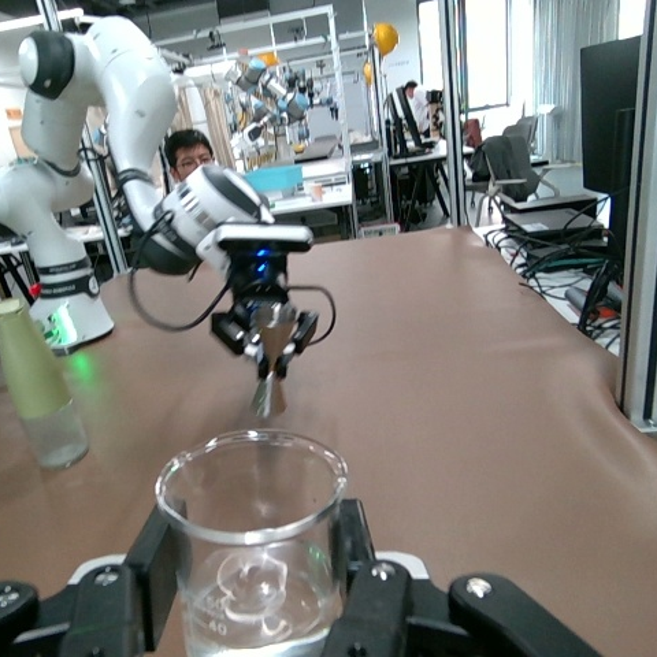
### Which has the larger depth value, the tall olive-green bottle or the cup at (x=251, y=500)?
the tall olive-green bottle

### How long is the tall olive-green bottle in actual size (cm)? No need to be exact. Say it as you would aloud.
twenty-four centimetres

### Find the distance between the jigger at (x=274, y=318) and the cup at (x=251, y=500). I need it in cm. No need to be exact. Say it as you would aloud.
forty-eight centimetres

